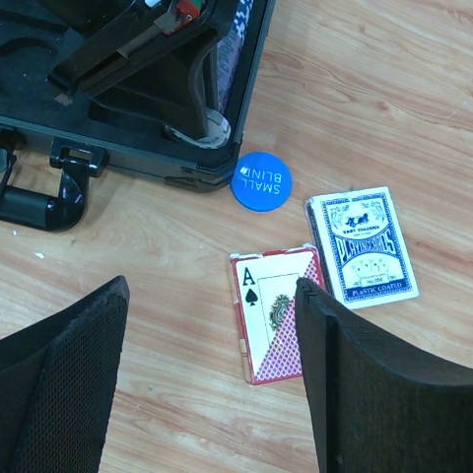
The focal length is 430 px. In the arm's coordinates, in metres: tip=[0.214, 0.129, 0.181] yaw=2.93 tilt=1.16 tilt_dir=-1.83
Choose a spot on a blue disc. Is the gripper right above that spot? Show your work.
Blue disc: pixel (260, 182)
Going straight down, the gripper lands at: (194, 327)
Offset right in the picture ≈ 0.049 m
Offset up in the picture ≈ 0.114 m
Picture right, in the arm's axes = (cos(yaw), sin(yaw)) = (cos(2.93), sin(2.93)) = (-0.978, 0.210)
Picture up, in the arm's axes = (-sin(yaw), cos(yaw)) = (-0.210, -0.978)
Move = offset right × picture right + offset up × picture up = 0.049 × (-0.978, 0.210) + 0.114 × (-0.210, -0.978) = (-0.072, -0.101) m
Target = tip + move = (0.214, 0.129) + (-0.072, -0.101) = (0.142, 0.028) m
Length of the move = √((-0.072)² + (-0.101)²) = 0.124 m
Lined up (within 0.02 m)? 0.124 ≥ 0.02, so no
